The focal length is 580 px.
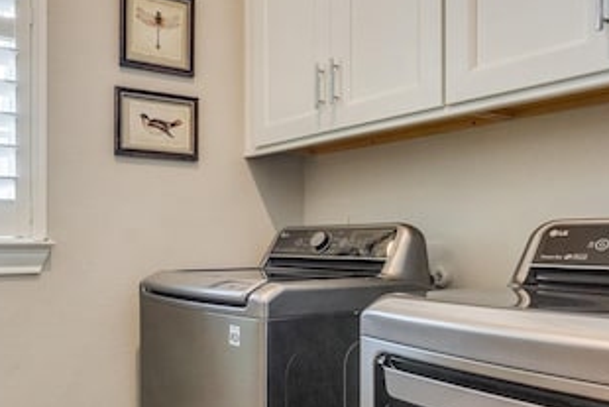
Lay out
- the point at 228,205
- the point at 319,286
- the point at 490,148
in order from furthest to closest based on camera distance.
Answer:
the point at 228,205 > the point at 490,148 > the point at 319,286

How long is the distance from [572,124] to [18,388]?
5.55ft

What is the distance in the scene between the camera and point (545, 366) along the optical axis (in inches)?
32.3

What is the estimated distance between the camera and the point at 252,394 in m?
1.29

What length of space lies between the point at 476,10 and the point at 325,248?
760 mm

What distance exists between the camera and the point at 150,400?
1.66 meters

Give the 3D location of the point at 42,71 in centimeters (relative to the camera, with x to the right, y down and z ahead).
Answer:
(-80, -40, 166)

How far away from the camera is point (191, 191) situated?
2019 millimetres

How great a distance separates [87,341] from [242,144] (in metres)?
0.91

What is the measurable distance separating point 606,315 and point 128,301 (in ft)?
4.53

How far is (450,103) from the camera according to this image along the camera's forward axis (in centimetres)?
156

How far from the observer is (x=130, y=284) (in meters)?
1.84

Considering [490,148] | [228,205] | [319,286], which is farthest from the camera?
[228,205]

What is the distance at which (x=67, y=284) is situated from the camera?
1703 mm

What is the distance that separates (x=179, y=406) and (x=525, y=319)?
0.98 metres

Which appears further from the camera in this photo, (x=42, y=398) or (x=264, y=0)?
(x=264, y=0)

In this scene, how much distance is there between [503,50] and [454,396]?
869mm

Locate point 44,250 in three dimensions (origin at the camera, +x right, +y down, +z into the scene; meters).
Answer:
(-0.78, 0.14, 1.63)

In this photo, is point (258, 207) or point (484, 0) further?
point (258, 207)

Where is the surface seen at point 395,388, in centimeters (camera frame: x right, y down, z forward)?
(15, 31, 100)

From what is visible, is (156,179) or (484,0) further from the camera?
(156,179)

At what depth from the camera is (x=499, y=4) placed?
1.47m

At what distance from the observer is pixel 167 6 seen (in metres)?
1.99
